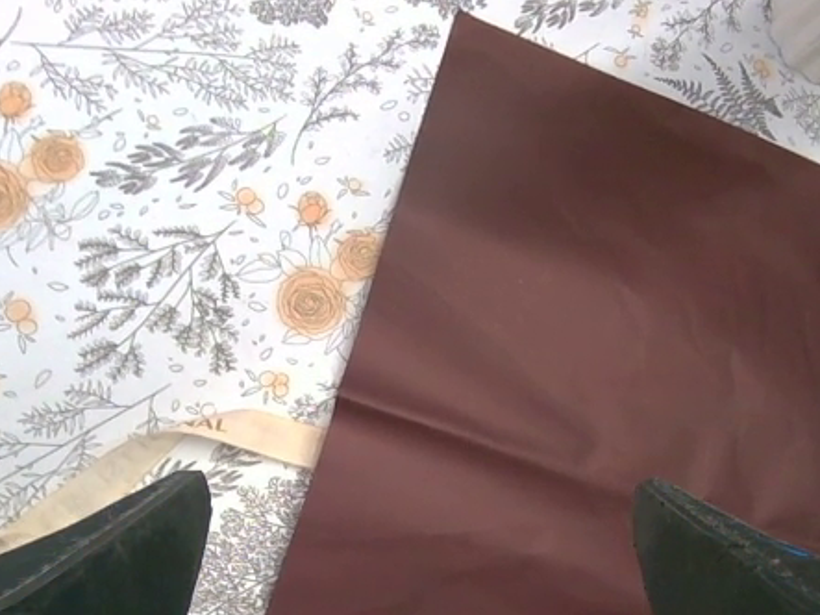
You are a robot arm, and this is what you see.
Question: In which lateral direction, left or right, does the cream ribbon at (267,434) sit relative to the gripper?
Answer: Left.

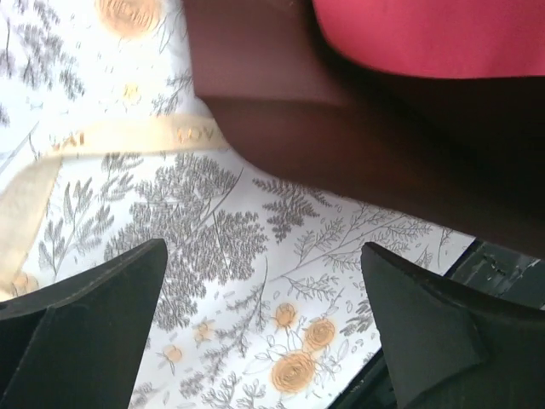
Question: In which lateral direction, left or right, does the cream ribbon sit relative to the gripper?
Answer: Left.

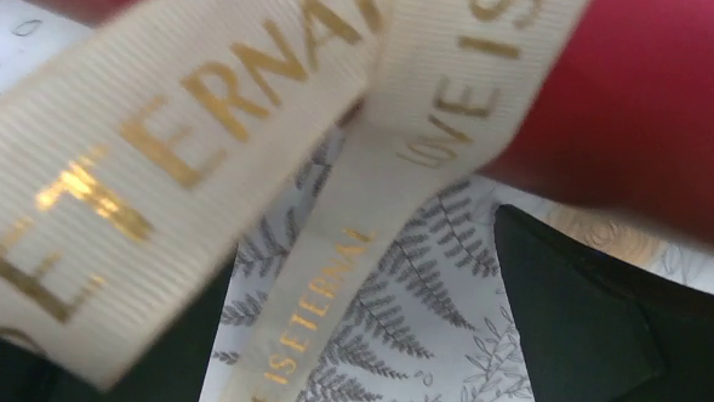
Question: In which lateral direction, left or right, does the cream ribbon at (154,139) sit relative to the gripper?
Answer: Left.

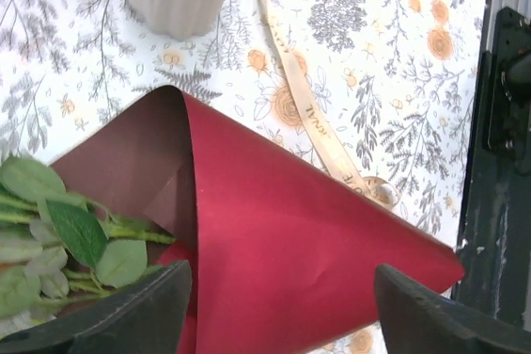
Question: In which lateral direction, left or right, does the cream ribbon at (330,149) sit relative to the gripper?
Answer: Right.

